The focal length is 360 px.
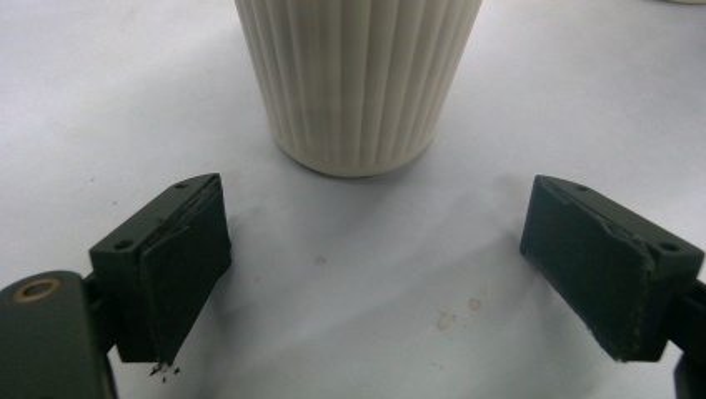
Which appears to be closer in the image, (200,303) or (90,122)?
(200,303)

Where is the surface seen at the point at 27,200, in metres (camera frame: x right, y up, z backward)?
(-0.097, 0.000, -0.106)

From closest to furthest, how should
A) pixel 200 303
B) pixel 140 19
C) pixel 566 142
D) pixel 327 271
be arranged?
1. pixel 200 303
2. pixel 327 271
3. pixel 566 142
4. pixel 140 19

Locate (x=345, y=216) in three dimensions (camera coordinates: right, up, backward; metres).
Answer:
(-0.002, -0.005, -0.107)

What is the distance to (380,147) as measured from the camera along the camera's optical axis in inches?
3.88

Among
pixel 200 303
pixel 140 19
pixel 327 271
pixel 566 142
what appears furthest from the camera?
pixel 140 19

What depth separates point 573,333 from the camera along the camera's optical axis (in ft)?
0.309

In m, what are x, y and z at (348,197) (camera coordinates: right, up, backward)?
(-0.001, 0.001, -0.110)

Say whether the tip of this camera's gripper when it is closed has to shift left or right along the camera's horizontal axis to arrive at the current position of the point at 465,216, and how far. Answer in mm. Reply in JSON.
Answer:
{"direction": "right", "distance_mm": 24}

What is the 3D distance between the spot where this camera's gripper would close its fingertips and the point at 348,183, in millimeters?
13

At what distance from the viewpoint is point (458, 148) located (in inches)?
4.67

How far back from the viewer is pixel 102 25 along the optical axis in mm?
140

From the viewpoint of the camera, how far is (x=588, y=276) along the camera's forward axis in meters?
0.073

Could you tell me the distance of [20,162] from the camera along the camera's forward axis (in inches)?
4.42

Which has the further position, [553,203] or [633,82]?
[633,82]

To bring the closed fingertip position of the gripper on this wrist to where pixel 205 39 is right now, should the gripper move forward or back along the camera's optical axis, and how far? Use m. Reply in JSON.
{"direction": "forward", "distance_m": 0.026}

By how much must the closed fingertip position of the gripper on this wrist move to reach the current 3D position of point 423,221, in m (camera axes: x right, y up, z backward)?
(0.011, -0.005, 0.005)

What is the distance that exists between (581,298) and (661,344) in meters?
0.014

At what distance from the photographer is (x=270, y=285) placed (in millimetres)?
98

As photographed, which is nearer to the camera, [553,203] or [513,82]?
[553,203]

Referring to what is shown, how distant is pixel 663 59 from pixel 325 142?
5.52 inches

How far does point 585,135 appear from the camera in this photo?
12.2 centimetres

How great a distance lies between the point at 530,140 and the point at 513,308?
0.188ft

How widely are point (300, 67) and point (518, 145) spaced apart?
79mm

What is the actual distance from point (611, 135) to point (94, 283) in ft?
0.495

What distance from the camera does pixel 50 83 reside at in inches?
4.97

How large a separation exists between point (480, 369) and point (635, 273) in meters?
0.044
